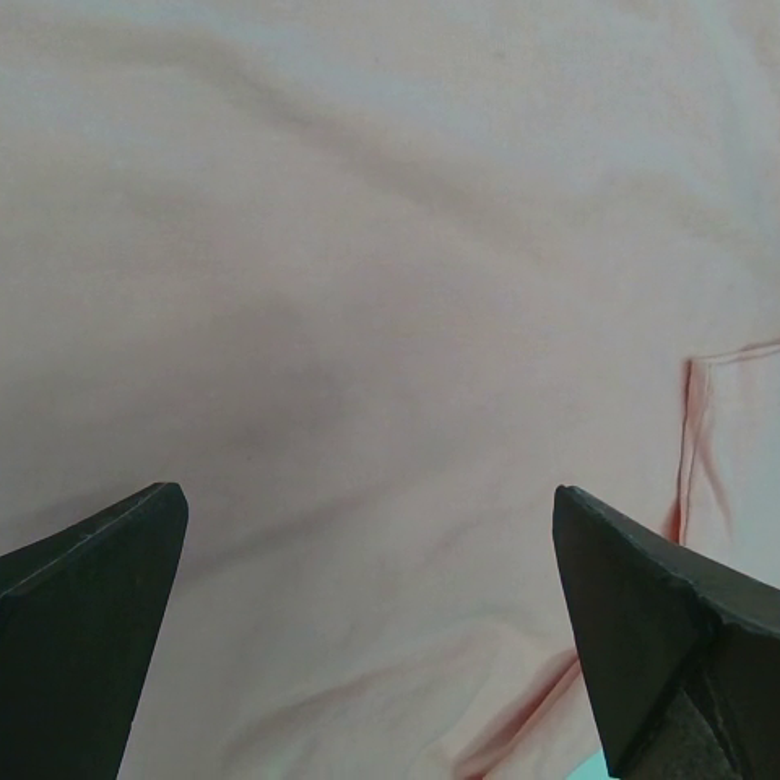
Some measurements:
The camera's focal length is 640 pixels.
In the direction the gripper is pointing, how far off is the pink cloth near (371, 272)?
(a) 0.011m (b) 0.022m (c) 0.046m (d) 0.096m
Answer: (d)
